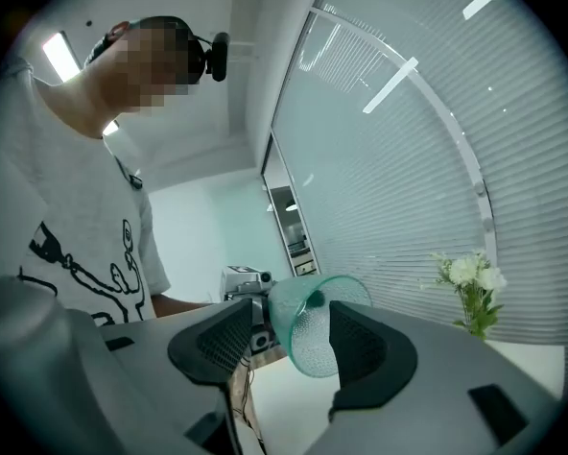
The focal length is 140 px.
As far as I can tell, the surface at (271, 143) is 4.9 feet from the camera.
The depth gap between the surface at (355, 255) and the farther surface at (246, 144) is 4.7 feet.
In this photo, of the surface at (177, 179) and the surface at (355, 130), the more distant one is the surface at (177, 179).
